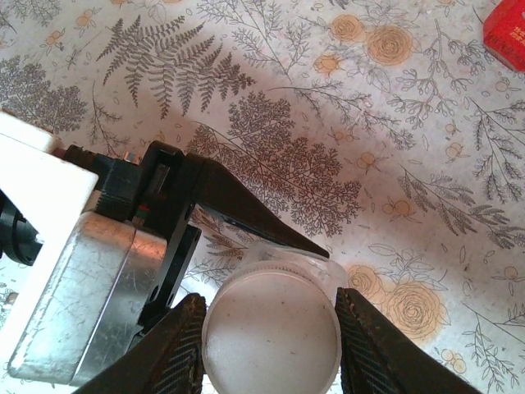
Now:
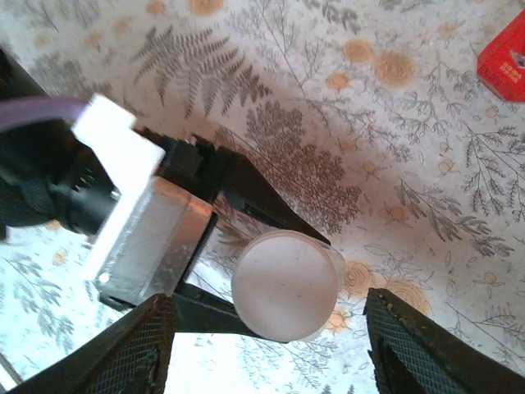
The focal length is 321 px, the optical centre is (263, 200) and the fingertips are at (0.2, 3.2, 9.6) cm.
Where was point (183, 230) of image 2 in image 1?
[127, 280]
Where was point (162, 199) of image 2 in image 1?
[93, 246]
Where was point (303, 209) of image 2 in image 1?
[298, 211]
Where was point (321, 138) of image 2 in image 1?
[313, 129]
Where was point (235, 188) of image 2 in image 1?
[209, 201]
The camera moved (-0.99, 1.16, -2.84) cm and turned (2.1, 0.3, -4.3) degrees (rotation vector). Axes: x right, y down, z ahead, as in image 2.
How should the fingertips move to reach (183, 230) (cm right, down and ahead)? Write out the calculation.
In image 1: (127, 280)
Lens distortion: small
Without the rotation = (127, 280) rotated by (-2.1, -0.3, 4.3) degrees = (118, 282)
Shift in x = 118 - 183 = -65 px
Pixels from centre = 118 - 263 = -145 px
Depth = (focal length * move right - pixels from centre * move ahead) / shift = (321 * (-0.99) - (-145) * (-2.84)) / (-65) = (-317.79 - 411.8) / (-65) = -729.59 / (-65) = 11.2 cm
Right of the camera = (x - centre x) * depth / focal length = (183 - 263) * 11.2 / 321 = -2.8 cm
Down from the camera = (y - centre y) * depth / focal length = (230 - 200) * 11.2 / 321 = 1.0 cm
Offset = (right, down, depth) - fingertips = (-2.8, 1.0, 11.2) - (0.2, 3.2, 9.6) = (-3.0, -2.2, 1.6) cm
Between the fingers? no
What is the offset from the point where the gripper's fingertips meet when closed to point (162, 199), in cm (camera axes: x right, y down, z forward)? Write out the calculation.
In image 1: (93, 246)
Lens distortion: small
Without the rotation = (93, 246) rotated by (-2.1, -0.3, 4.3) degrees = (87, 245)
Shift in x = 87 - 162 = -75 px
Pixels from centre = 87 - 263 = -176 px
Depth = (focal length * move right - pixels from centre * move ahead) / shift = (321 * (-0.99) - (-176) * (-2.84)) / (-75) = (-317.79 - 499.84) / (-75) = -817.63 / (-75) = 10.9 cm
Right of the camera = (x - centre x) * depth / focal length = (162 - 263) * 10.9 / 321 = -3.4 cm
Down from the camera = (y - centre y) * depth / focal length = (199 - 200) * 10.9 / 321 = 0.0 cm
Offset = (right, down, depth) - fingertips = (-3.4, 0.0, 10.9) - (0.2, 3.2, 9.6) = (-3.6, -3.2, 1.3) cm
Between the fingers? no
